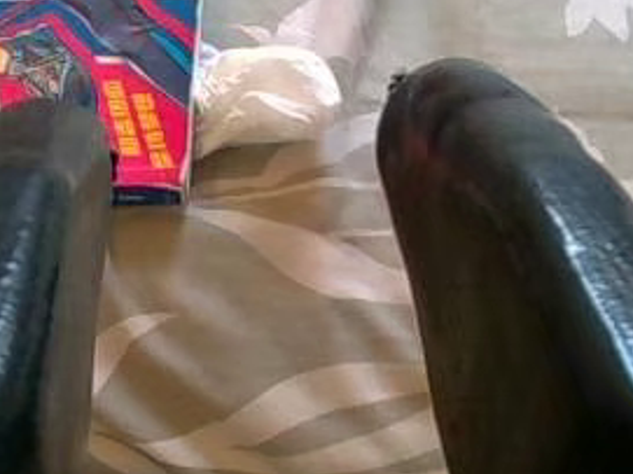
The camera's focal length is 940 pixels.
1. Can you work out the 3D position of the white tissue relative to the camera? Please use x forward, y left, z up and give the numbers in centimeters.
28.1, -1.2, 4.3
